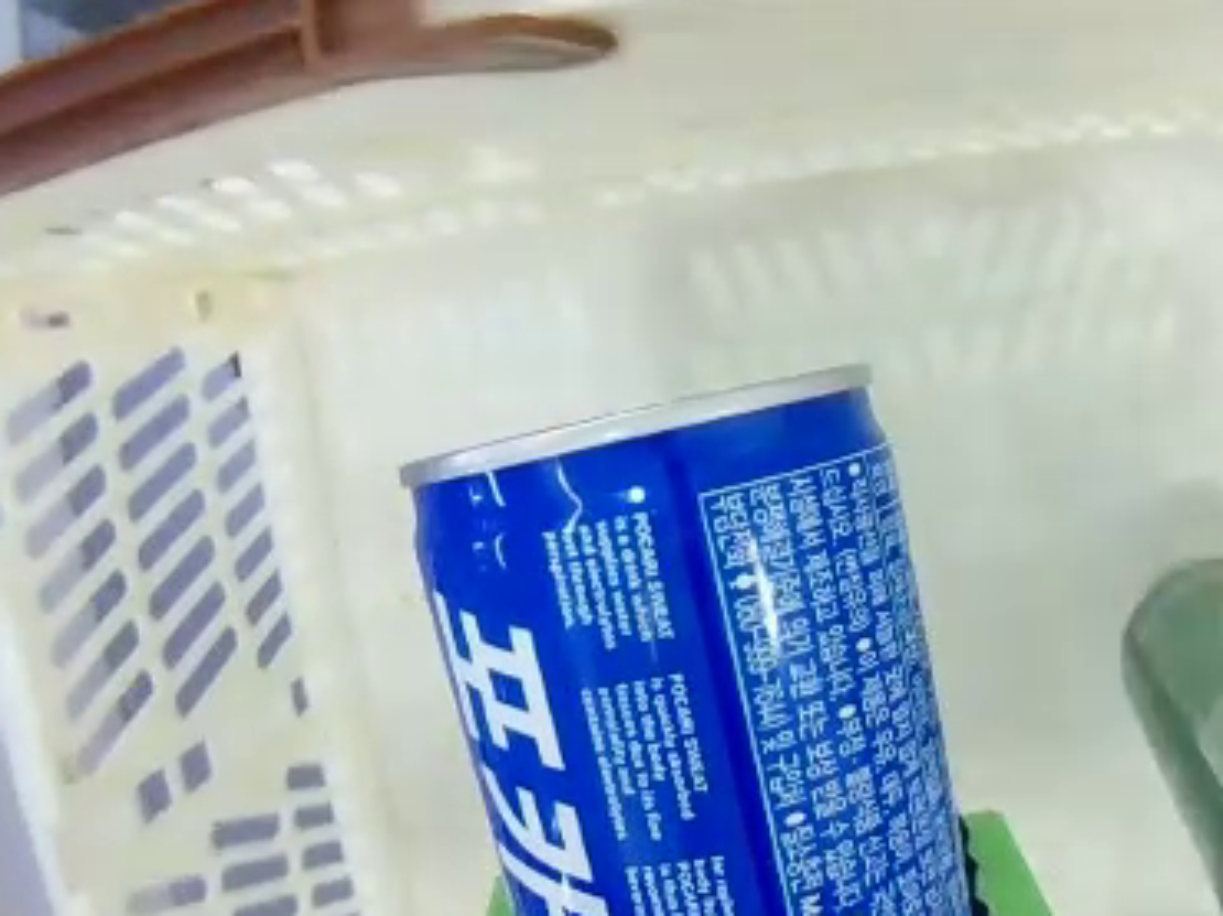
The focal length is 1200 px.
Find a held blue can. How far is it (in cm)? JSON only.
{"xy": [709, 831], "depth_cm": 11.4}
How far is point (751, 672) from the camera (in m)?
0.112
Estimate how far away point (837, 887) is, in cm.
11.7
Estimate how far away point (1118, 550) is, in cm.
29.6
